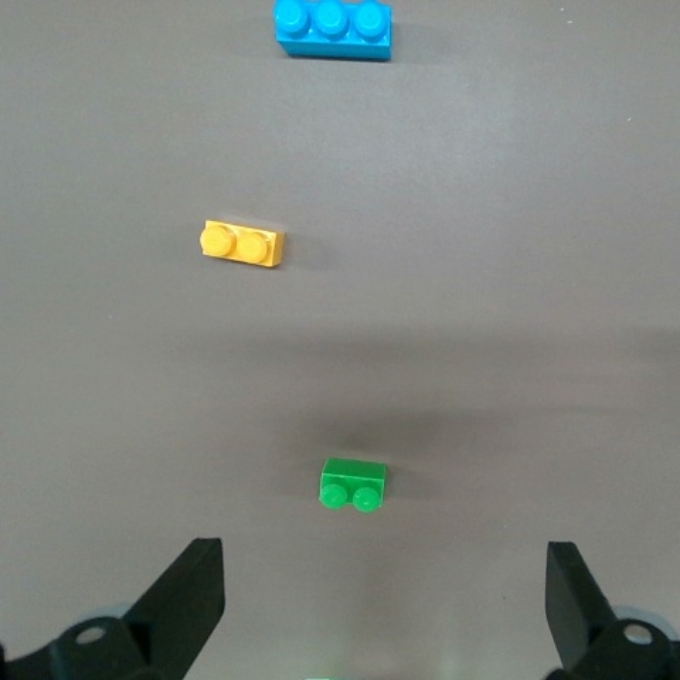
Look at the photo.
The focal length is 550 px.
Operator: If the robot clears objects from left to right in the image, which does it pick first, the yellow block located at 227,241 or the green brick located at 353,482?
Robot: The yellow block
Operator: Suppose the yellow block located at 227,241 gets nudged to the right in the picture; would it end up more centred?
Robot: Yes
